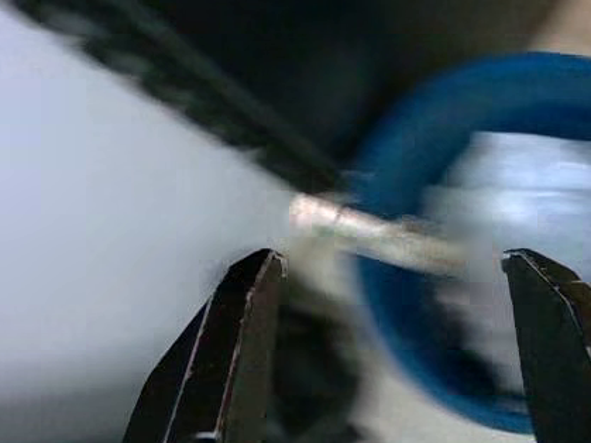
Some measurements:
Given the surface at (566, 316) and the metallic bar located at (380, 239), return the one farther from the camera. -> The metallic bar located at (380, 239).
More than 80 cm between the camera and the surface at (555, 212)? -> No.
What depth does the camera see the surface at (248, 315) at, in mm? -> 86 mm.
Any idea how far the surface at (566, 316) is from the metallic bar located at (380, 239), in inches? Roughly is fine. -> 18 in.
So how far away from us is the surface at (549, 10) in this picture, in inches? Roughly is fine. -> 27 in.
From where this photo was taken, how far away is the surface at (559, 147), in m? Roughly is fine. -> 0.55 m.
